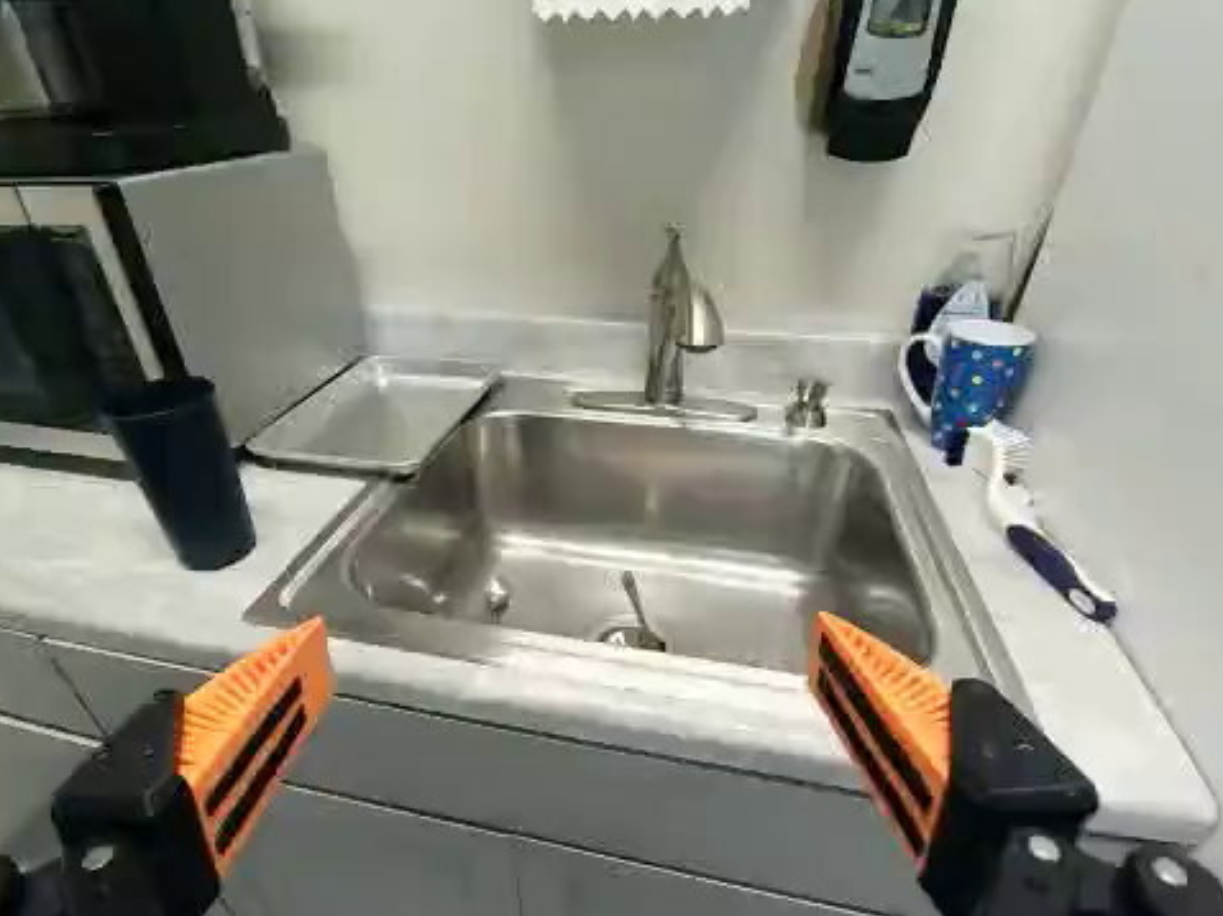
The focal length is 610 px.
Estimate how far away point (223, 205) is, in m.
0.659
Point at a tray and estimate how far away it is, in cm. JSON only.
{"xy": [385, 410], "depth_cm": 86.8}
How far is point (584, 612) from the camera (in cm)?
82.9
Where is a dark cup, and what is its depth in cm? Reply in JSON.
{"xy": [165, 423], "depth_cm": 49.5}
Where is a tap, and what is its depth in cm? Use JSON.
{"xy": [686, 326], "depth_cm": 60.3}
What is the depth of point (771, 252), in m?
0.829
